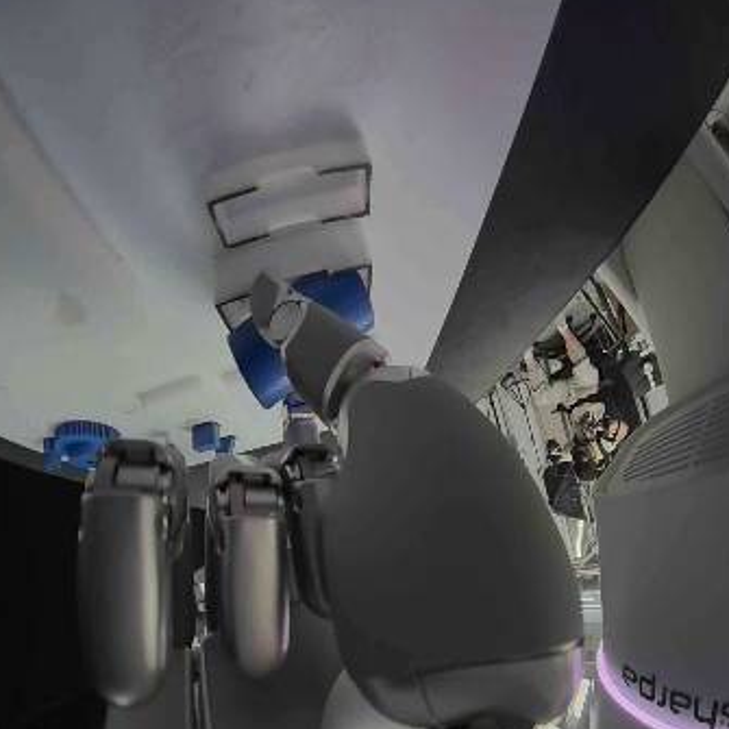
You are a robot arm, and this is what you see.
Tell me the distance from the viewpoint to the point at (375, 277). Roughly 15.9 centimeters.
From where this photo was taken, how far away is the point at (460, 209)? The point at (460, 209) sits about 13.6 centimeters away.
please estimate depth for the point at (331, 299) Around 11.8 centimeters.
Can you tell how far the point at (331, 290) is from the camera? About 11.8 centimeters from the camera.
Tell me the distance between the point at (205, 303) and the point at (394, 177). About 10.1 centimeters.
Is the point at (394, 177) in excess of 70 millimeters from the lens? Yes.
